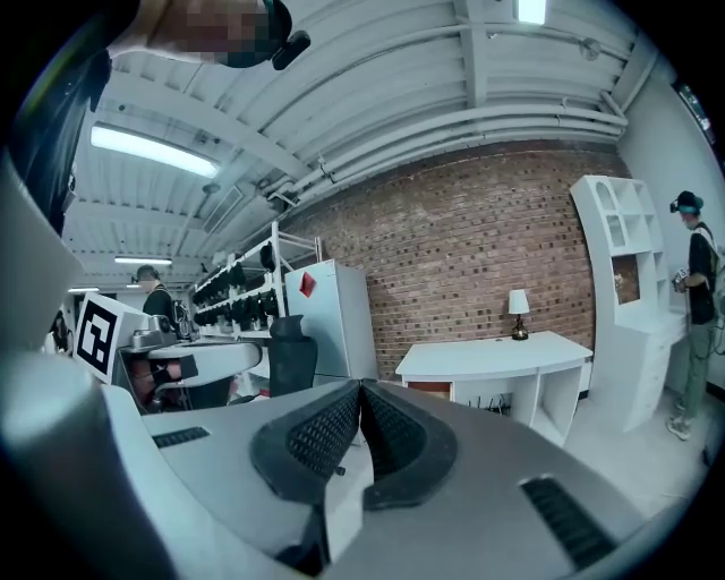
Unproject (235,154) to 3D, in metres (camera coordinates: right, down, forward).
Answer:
(-1.371, -1.492, 1.270)

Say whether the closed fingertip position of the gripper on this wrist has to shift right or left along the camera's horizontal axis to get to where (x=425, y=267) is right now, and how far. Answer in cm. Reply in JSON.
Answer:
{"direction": "right", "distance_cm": 56.8}

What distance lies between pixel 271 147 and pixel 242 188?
0.647 meters

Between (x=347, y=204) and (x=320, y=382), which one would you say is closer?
(x=320, y=382)

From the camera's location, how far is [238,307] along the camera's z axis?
5.195ft

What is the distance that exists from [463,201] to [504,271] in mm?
709

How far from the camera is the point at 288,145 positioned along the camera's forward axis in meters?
1.407

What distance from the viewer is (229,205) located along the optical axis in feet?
5.807

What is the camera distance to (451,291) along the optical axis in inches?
54.24

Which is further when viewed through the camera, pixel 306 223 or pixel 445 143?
pixel 306 223

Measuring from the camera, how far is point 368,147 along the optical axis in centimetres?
124.7

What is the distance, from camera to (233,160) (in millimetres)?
1334

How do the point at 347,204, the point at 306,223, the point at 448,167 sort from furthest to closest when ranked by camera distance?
1. the point at 306,223
2. the point at 347,204
3. the point at 448,167

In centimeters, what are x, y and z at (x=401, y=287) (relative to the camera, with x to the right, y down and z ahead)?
(36.2, -5.8, 157.3)

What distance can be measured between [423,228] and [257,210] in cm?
207.0

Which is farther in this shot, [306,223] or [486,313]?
[306,223]

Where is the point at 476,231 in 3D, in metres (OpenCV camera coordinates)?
(0.973, -0.531, 1.263)

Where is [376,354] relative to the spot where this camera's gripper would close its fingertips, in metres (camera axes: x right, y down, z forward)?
(0.149, 0.572, 1.595)

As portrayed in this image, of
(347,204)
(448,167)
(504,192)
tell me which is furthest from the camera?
(347,204)

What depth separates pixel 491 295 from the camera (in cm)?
122.9

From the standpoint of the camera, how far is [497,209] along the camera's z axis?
116.4cm

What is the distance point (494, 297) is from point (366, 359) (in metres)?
1.217

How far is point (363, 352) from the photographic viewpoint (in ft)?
4.577

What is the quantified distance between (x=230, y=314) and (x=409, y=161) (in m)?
2.610

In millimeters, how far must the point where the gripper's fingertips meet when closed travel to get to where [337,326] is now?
1084

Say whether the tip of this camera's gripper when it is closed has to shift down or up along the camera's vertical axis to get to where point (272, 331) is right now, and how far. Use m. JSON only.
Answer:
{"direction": "down", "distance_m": 0.223}

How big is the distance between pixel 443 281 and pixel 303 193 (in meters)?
1.786
